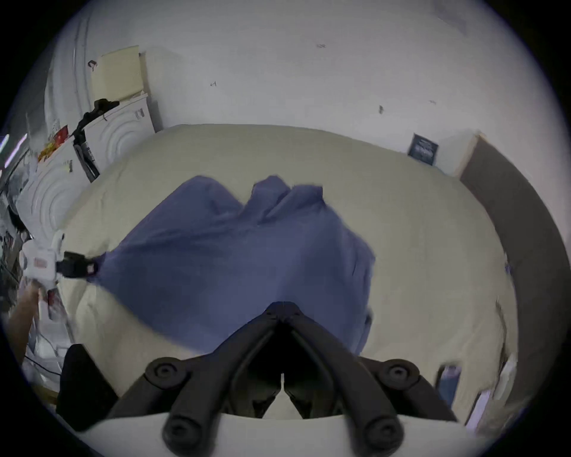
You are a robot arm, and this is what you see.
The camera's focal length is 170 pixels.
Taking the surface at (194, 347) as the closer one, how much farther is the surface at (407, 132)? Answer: roughly 18.3 inches
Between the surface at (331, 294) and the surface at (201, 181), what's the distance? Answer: roughly 15.5 inches
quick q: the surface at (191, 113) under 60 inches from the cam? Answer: yep
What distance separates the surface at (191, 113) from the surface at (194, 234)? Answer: roughly 45.3 inches
